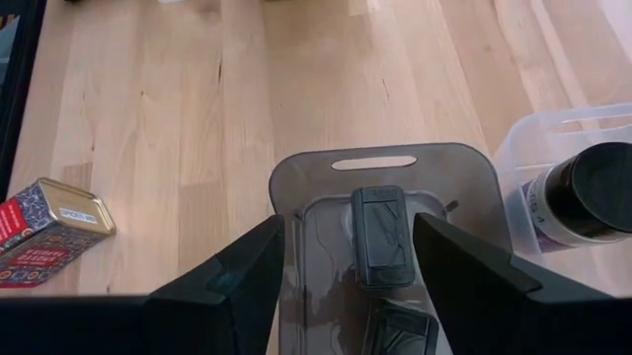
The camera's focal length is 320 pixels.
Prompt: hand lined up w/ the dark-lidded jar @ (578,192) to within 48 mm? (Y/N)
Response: N

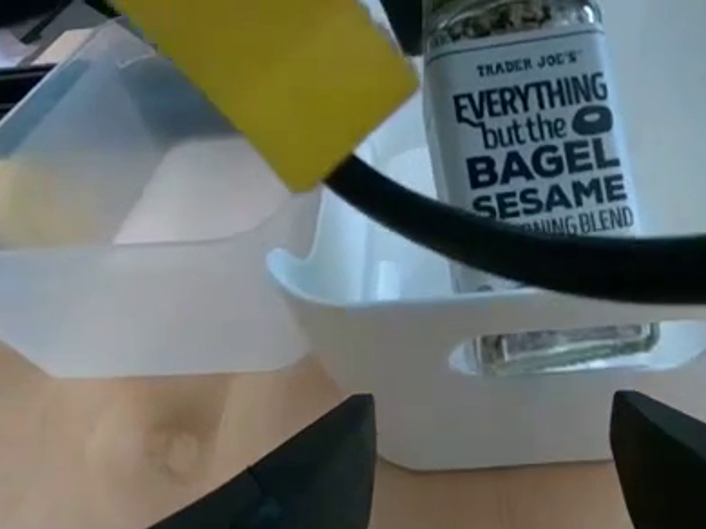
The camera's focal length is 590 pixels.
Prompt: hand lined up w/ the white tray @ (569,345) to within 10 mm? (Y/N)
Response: N

